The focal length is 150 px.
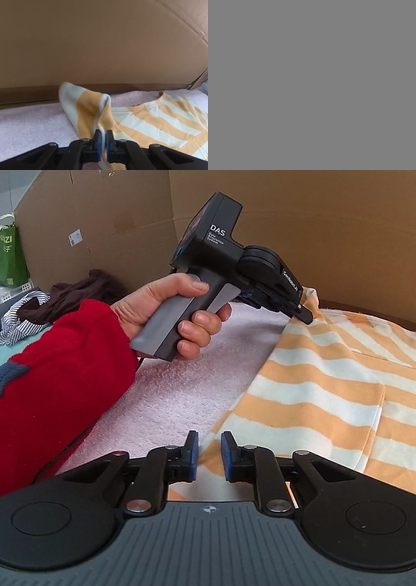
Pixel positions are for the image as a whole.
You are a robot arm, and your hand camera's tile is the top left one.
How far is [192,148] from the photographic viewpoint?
0.701ft

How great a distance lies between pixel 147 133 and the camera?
19.7 centimetres

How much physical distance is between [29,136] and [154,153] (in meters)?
0.121

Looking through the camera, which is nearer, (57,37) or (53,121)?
(57,37)

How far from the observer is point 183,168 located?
0.058m

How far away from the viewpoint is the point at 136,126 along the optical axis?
19.6 centimetres

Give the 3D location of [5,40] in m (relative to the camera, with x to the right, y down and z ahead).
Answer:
(-0.088, -0.041, 0.111)

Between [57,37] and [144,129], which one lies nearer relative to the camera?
[57,37]

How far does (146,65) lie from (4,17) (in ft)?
0.705

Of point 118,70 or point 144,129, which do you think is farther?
point 118,70

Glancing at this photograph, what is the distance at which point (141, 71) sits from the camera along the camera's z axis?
9.96 inches

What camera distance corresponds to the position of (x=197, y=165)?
57 mm

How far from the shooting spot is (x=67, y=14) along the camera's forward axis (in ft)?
0.411

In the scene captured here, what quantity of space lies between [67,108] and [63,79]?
0.038 meters

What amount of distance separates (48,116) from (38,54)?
0.070 metres

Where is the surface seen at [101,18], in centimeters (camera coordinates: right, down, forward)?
(-0.3, -6.7, 14.5)

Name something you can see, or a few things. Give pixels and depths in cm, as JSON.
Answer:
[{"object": "tall cardboard wall", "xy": [82, 21], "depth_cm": 13.8}, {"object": "orange-and-cream striped shirt", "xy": [159, 124], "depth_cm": 22.4}, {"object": "pale pink towel", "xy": [0, 128], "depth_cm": 12.7}]

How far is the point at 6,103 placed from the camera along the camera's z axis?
6.01 inches
